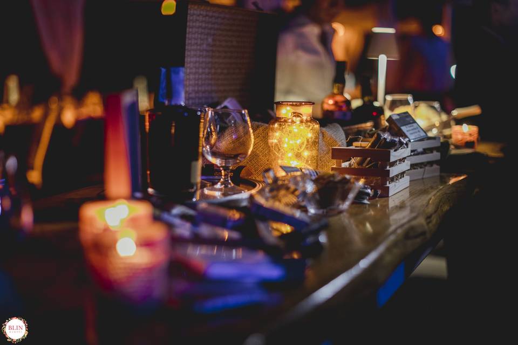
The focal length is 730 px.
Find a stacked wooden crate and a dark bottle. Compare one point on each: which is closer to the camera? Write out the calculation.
Stacked wooden crate: pixel (380, 172), depth ≈ 158.1 cm
Dark bottle: pixel (174, 140), depth ≈ 138.2 cm
Comparison: 138.2 < 158.1
Answer: dark bottle
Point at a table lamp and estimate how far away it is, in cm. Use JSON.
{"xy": [382, 54], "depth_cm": 307.9}
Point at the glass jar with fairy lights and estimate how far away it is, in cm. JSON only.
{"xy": [293, 136], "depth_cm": 166.6}
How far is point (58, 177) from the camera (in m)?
4.10
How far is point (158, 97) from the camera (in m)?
1.44
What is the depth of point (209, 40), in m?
1.97
